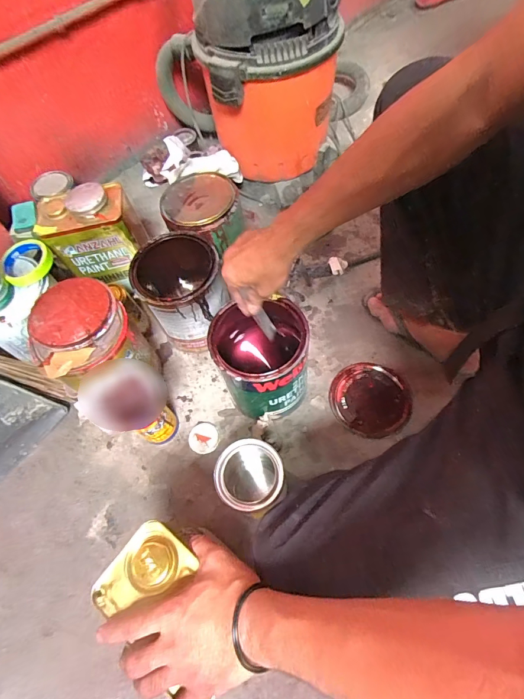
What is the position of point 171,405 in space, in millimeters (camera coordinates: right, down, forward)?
(-184, 115, 754)

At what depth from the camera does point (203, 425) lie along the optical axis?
2.391 feet

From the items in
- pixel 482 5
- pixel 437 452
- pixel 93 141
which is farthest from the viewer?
pixel 482 5

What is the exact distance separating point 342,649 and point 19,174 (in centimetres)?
106.1

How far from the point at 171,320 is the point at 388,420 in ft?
1.48

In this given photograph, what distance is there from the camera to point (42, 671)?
54.3 cm

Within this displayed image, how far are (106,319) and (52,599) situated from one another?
45.6 centimetres

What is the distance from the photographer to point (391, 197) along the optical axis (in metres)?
0.40

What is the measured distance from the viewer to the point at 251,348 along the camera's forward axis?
67.9cm

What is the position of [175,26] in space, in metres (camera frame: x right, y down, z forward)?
(-0.219, -0.817, 0.939)

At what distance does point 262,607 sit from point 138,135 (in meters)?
1.15

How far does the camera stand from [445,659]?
0.19 metres

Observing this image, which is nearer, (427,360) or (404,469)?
(404,469)

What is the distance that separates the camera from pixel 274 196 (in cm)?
100.1

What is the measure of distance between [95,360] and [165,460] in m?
0.24

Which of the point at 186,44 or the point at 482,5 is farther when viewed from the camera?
the point at 482,5

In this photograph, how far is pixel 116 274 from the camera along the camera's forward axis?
30.19 inches

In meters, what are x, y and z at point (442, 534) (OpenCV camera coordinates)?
(0.166, 0.171, 0.342)

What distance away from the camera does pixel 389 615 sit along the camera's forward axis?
23.3 cm

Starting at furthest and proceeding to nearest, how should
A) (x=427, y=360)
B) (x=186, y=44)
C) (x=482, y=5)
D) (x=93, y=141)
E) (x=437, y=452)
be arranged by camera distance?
(x=482, y=5)
(x=93, y=141)
(x=186, y=44)
(x=427, y=360)
(x=437, y=452)

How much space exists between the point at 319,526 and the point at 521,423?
22.5cm

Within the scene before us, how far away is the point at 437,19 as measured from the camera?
4.256ft

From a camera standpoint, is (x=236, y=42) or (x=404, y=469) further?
(x=236, y=42)
